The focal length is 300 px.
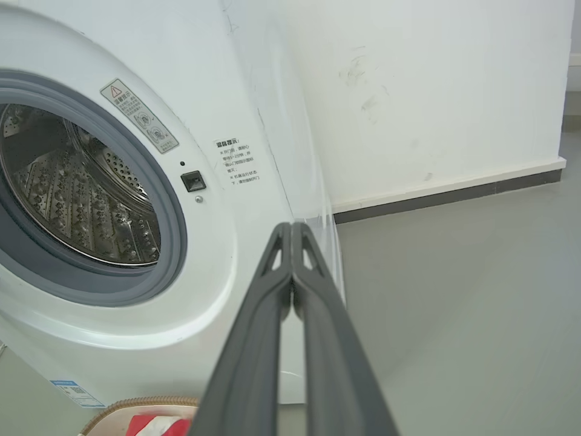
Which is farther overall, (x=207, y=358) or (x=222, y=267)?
(x=207, y=358)

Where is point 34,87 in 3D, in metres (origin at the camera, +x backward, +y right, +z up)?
(-0.287, -0.259, 0.132)

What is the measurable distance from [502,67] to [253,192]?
2.701 feet

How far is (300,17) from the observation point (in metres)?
0.745

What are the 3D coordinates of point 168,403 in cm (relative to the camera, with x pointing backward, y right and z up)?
(-48.8, -20.3, -30.9)

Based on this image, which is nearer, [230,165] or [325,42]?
[230,165]

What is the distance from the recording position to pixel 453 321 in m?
0.624

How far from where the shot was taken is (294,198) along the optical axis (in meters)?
0.351

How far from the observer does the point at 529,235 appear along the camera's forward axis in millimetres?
752

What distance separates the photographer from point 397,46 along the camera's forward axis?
0.760 m

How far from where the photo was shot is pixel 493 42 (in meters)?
0.729

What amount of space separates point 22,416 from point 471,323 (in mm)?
1138

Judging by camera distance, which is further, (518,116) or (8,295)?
(518,116)

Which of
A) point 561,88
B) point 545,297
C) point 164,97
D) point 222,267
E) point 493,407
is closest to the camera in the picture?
point 164,97

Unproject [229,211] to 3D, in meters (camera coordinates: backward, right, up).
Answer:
(-0.329, -0.068, 0.007)

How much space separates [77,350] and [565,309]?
925mm

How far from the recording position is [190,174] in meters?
0.328

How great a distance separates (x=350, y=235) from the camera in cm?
97.4

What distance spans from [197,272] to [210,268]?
0.076ft

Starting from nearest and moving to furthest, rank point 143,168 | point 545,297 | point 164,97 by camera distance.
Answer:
point 164,97 < point 143,168 < point 545,297

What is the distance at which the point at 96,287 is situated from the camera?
1.556ft

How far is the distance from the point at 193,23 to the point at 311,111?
0.664 m

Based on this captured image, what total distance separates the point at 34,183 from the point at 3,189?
0.189 metres
